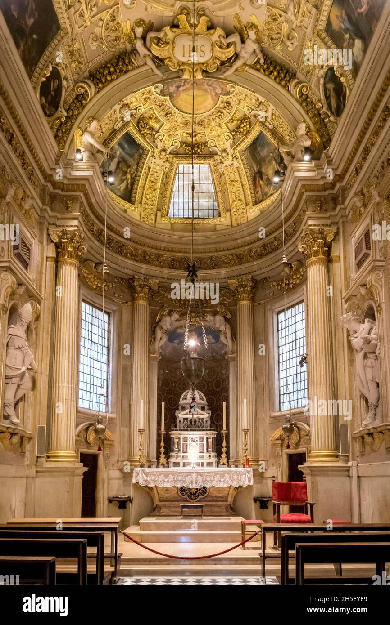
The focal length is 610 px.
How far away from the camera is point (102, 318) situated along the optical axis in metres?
17.3

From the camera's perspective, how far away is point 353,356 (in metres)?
13.4

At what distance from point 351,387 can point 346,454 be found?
1445mm

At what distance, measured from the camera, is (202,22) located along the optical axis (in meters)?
14.5

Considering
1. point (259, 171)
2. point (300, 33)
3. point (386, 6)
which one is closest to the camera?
point (386, 6)

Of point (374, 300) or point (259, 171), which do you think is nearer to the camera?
point (374, 300)

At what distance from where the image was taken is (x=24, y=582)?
20.3 ft

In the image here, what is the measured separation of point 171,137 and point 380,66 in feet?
27.5

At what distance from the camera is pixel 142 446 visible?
1611cm

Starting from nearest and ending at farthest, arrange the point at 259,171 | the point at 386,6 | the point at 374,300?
1. the point at 386,6
2. the point at 374,300
3. the point at 259,171

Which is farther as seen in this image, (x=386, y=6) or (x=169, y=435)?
(x=169, y=435)

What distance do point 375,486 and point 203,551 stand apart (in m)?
3.41

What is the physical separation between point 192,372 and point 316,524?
17.2 feet

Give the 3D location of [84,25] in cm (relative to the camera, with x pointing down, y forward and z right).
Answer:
(-649, 1384, -249)

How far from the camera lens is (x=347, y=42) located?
12477 millimetres

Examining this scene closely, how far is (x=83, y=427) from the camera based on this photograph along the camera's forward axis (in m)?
15.4

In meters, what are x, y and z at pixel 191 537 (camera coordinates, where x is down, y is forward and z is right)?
(4.55, 12.41, -0.07)

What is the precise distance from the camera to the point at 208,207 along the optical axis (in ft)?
63.6

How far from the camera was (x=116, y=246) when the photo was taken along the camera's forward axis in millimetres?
17234

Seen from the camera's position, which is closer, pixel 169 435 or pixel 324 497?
pixel 324 497

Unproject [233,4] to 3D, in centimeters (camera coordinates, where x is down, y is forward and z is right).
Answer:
(-700, 1391, 88)

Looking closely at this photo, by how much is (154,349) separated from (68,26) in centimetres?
872

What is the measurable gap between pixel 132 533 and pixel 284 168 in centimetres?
1030
